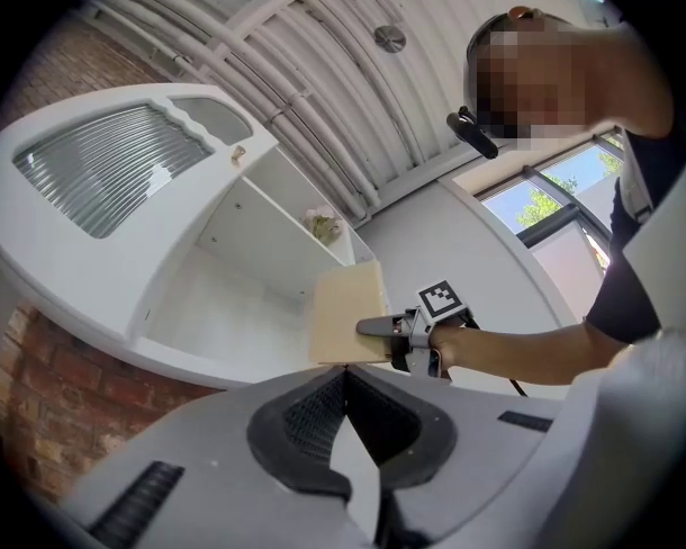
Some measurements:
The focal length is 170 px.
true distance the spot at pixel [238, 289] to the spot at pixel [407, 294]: 104.9 centimeters
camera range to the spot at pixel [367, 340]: 30.6 centimeters
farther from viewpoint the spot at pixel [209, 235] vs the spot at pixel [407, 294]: the spot at pixel [407, 294]
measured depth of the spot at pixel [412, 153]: 155.3 centimeters
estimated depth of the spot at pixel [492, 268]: 87.7 centimeters
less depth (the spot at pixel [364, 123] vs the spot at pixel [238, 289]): the spot at pixel [238, 289]
